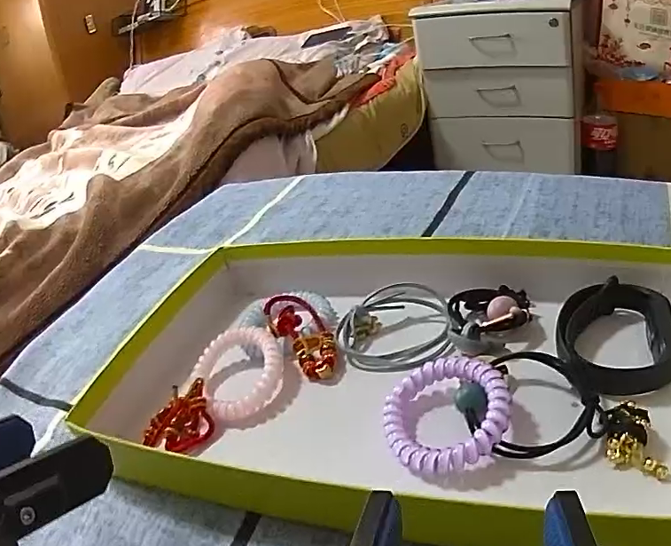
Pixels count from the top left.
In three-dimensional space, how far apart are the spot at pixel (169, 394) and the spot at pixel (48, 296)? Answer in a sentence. As the crow flies, the spot at pixel (169, 394) to the spot at pixel (48, 296) is 17.2in.
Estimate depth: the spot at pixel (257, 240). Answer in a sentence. The z-distance from the camera to the spot at pixel (257, 240) is 15.9in.
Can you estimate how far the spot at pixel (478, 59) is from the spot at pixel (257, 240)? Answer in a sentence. The estimated distance from the spot at pixel (478, 59) to the spot at pixel (257, 240) is 41.6in.
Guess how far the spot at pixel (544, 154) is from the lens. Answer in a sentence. In this image, the depth of the spot at pixel (544, 154) is roughly 51.8in.
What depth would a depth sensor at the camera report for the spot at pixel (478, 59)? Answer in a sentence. As far as I can tell, the spot at pixel (478, 59) is 49.1in from the camera.
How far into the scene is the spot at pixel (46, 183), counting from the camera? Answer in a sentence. The spot at pixel (46, 183) is at a depth of 47.1in.
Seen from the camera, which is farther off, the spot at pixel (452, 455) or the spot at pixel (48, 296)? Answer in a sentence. Seen from the camera, of the spot at pixel (452, 455) and the spot at pixel (48, 296) the further one is the spot at pixel (48, 296).
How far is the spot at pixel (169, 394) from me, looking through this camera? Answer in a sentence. The picture puts the spot at pixel (169, 394) at a depth of 10.7in.
